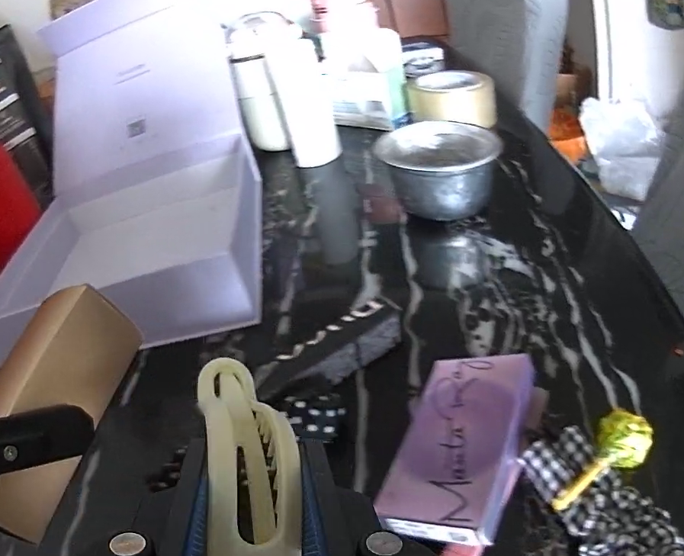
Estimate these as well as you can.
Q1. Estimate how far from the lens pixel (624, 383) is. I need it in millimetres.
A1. 219 mm

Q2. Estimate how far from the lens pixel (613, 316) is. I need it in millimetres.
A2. 256 mm

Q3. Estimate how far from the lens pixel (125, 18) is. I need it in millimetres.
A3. 484 mm

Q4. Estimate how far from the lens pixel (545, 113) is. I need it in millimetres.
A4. 606 mm

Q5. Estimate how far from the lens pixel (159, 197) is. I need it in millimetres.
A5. 471 mm

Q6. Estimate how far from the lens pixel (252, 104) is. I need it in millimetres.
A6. 494 mm

